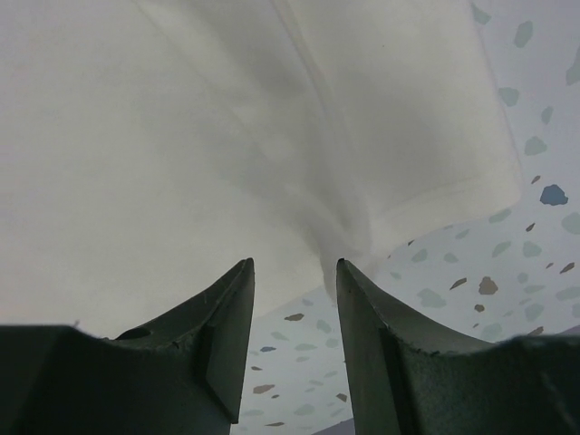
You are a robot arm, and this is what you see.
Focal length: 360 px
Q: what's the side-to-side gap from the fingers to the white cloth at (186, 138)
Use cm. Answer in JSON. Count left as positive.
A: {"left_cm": 4.7}
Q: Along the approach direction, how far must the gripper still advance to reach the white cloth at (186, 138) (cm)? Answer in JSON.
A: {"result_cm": 4.4}
